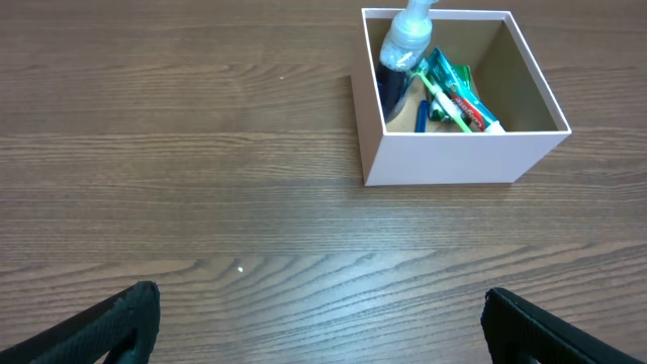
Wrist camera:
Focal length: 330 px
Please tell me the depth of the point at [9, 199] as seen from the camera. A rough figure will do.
Approximately 35 cm.
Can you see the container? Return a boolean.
True
